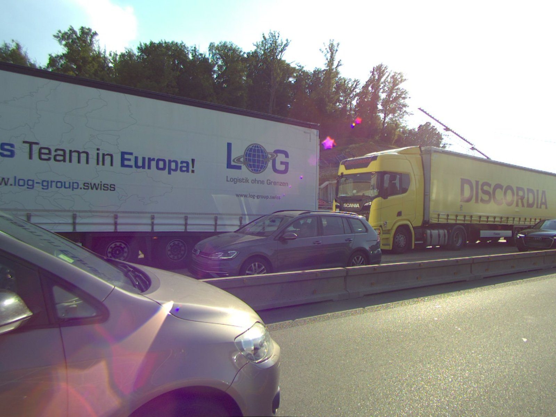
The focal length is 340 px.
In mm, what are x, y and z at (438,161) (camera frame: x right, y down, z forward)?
(6518, -1853, 14175)

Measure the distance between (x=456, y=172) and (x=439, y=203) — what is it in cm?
183

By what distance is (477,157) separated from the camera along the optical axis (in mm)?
15891

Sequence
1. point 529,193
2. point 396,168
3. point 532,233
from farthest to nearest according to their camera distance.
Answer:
point 529,193 → point 532,233 → point 396,168

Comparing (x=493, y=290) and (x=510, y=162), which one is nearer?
(x=493, y=290)

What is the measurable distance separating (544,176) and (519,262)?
1398 centimetres

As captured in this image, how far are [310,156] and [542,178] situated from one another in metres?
17.1

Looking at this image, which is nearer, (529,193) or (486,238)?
(529,193)

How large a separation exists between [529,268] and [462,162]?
6511 mm

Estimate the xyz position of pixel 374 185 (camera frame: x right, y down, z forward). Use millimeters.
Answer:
(4139, -957, 14825)

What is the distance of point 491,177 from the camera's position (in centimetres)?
1679

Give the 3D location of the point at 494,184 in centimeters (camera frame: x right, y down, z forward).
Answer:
(1045, -112, 1694)

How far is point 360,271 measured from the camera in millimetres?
6165

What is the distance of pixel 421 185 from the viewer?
44.9ft

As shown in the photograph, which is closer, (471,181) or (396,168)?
(396,168)

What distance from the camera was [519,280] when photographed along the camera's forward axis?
791 cm

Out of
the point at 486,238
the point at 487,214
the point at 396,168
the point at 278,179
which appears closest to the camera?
the point at 278,179

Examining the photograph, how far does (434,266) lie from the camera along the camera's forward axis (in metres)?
7.62

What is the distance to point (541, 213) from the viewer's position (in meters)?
20.0

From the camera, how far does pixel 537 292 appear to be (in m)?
6.70

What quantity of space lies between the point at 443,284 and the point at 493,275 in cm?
214

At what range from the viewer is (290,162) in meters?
9.91

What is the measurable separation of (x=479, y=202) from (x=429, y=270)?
10668 millimetres
